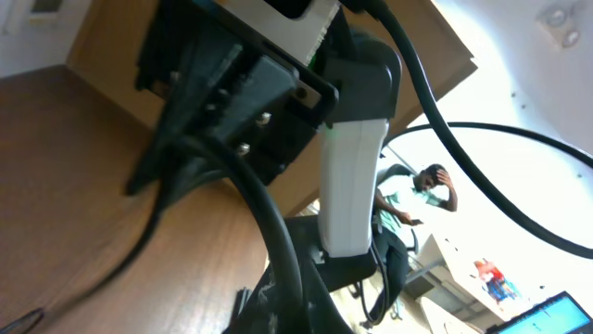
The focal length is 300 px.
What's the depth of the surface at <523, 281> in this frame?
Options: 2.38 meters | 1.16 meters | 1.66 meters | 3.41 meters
3.41 meters
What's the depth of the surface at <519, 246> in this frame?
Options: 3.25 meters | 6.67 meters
3.25 meters
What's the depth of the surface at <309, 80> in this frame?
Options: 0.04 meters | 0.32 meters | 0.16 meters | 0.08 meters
0.16 meters
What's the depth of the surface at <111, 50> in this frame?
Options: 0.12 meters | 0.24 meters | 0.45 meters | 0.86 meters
0.86 meters
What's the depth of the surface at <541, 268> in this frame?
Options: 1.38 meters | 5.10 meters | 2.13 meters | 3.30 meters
3.30 meters
